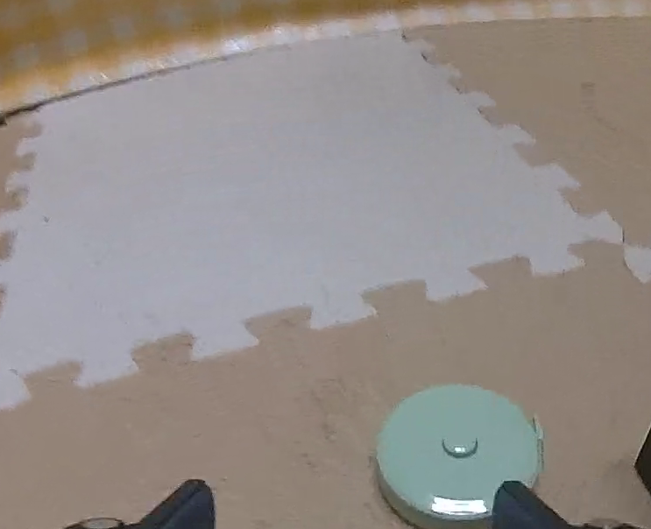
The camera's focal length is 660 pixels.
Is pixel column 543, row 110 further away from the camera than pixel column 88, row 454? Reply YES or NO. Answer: YES.
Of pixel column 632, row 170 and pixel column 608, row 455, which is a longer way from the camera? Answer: Pixel column 632, row 170.
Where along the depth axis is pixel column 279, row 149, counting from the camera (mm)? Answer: 361 mm.
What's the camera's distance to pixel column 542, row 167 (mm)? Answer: 328 mm.
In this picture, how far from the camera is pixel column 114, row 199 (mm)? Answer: 338 mm.
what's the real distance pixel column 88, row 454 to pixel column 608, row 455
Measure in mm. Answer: 177 mm.
